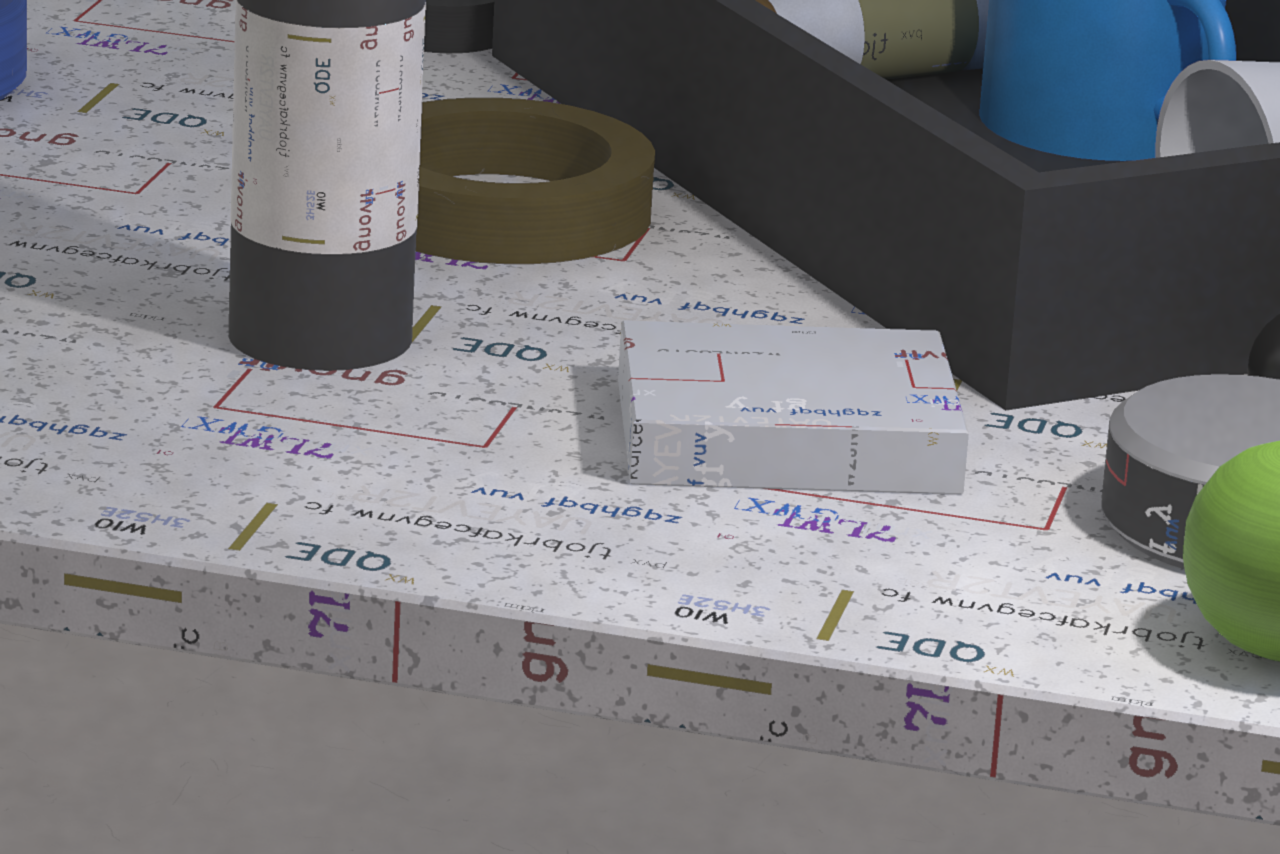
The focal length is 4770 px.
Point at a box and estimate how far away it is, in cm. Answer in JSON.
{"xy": [790, 408], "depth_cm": 146.3}
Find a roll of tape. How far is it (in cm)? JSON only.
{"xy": [536, 215], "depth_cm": 162.2}
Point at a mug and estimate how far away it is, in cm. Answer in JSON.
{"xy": [1092, 70], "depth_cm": 174.1}
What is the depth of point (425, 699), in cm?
297.1
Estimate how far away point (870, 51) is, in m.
1.798
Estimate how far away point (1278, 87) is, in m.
1.617
